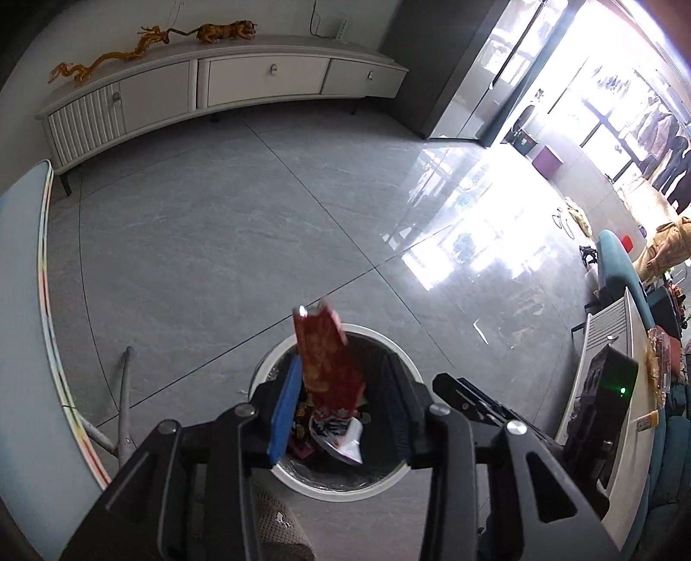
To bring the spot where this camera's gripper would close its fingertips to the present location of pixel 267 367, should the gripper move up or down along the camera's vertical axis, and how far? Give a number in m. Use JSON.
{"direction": "down", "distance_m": 0.061}

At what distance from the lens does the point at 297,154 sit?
3.139 feet

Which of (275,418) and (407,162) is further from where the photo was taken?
(407,162)

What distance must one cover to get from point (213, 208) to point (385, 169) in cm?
74.5

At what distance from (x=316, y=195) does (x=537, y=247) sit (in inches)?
53.87

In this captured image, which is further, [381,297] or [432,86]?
[432,86]

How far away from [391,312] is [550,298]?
41.55 inches

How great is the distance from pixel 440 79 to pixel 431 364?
1482 mm

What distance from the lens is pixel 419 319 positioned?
756 millimetres

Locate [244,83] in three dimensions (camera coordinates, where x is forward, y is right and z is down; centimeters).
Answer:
(77.4, -39.2, -83.4)

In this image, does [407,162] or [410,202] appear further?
[407,162]

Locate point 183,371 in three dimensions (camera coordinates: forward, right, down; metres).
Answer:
(0.491, -0.350, 0.178)

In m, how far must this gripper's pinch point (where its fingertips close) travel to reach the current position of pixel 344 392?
0.02

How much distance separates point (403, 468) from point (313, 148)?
1.12m

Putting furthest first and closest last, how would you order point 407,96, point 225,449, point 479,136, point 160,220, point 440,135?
point 479,136 → point 440,135 → point 407,96 → point 160,220 → point 225,449

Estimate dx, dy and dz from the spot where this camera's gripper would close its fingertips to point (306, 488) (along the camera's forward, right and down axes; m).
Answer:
(0.115, -0.041, 0.197)

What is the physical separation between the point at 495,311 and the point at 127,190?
141.1cm

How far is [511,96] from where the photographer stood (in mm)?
1380

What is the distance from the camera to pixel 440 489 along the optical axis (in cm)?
4.8

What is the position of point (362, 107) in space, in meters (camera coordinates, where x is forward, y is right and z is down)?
(1.403, 0.135, -1.177)

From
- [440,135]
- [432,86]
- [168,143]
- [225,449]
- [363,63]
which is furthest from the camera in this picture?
[440,135]

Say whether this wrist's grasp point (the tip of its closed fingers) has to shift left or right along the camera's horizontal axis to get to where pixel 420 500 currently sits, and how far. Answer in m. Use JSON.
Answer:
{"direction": "right", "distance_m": 0.198}

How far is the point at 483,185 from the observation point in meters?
1.39

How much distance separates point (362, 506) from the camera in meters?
0.46

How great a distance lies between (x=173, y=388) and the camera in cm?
46.5

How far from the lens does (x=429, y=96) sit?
118.3 centimetres

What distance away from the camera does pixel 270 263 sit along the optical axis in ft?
2.26
